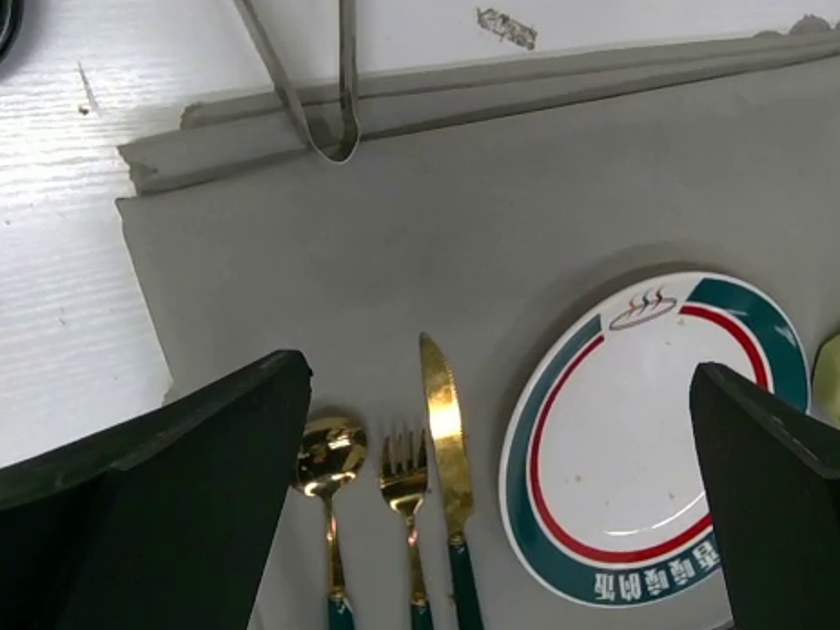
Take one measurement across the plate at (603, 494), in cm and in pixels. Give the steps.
True size ≈ 19.6 cm
Edge pixels: (559, 594), (731, 278)
Size in pixels = sqrt((731 - 559)^2 + (594 - 278)^2) = 360 px
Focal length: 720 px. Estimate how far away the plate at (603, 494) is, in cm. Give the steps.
Distance from the camera = focal length * true size / size in pixels = 720 * 19.6 / 360 = 39.2 cm
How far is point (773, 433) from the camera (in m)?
0.102
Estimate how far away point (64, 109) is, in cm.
26.8
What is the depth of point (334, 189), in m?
0.300
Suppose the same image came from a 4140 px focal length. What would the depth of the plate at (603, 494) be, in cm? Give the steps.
Distance from the camera = focal length * true size / size in pixels = 4140 * 19.6 / 360 = 225.4 cm
